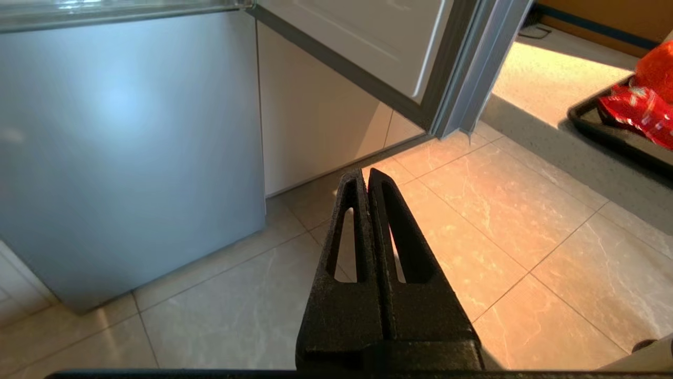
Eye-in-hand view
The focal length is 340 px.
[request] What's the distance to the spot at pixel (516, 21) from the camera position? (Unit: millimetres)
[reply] 355 mm
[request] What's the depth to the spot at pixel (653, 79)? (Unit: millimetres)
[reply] 453 mm
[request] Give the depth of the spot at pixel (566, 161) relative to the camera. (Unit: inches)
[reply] 16.0 in
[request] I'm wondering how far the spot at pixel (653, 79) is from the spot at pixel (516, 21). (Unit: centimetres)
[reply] 25.9 cm
